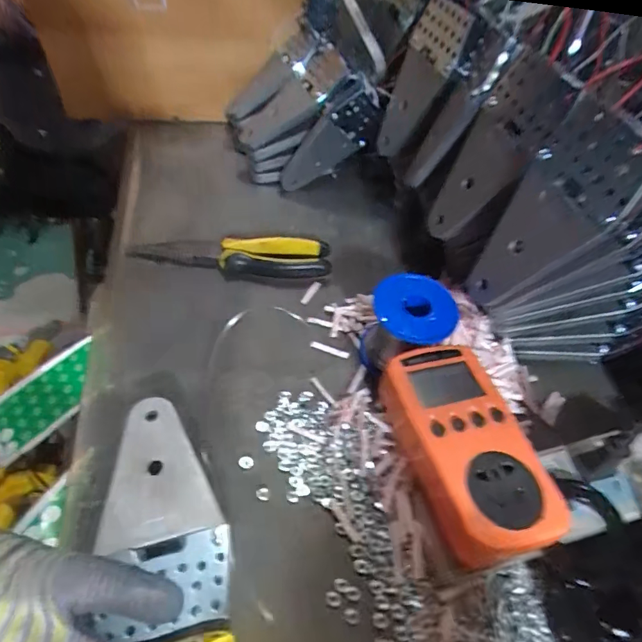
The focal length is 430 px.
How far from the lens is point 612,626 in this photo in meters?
0.228

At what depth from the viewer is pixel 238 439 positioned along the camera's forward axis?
0.978ft

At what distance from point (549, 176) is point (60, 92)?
648mm

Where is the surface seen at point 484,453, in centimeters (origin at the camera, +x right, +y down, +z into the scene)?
(9.1, 7.4, 23.8)

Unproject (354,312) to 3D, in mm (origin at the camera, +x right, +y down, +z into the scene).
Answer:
(29, -8, 376)

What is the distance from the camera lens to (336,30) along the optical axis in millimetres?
441

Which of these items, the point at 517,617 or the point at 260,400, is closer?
the point at 517,617

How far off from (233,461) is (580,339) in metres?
0.282

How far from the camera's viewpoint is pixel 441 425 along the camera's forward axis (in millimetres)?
246

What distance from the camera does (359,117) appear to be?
0.432m

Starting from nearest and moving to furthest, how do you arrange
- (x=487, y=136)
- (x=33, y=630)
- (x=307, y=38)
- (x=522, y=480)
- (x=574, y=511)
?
(x=33, y=630)
(x=522, y=480)
(x=574, y=511)
(x=487, y=136)
(x=307, y=38)

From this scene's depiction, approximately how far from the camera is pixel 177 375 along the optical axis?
1.078 feet

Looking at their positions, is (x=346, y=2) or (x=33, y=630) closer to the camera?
(x=33, y=630)

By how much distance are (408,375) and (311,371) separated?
3.81 inches

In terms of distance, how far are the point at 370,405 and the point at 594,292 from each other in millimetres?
176

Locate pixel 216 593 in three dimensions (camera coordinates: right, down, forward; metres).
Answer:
(-0.053, 0.138, 0.216)

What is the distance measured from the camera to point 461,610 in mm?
236

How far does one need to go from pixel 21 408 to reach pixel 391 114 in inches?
15.85

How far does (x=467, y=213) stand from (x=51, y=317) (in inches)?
56.79

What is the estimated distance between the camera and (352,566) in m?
0.253

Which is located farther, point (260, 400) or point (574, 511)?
point (260, 400)

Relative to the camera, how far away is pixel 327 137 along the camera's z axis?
443 mm

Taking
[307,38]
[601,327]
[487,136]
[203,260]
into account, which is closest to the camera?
[487,136]
